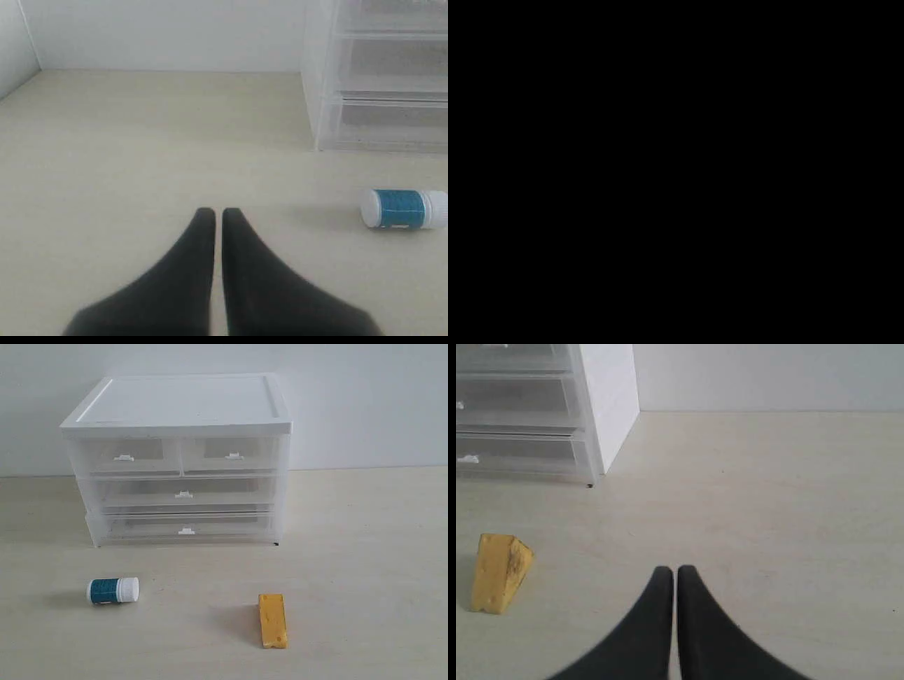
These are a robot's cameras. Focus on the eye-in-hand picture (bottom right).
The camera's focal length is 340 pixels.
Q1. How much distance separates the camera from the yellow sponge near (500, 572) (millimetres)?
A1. 319 millimetres.

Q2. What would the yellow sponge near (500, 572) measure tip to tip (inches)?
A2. 2.8 inches.

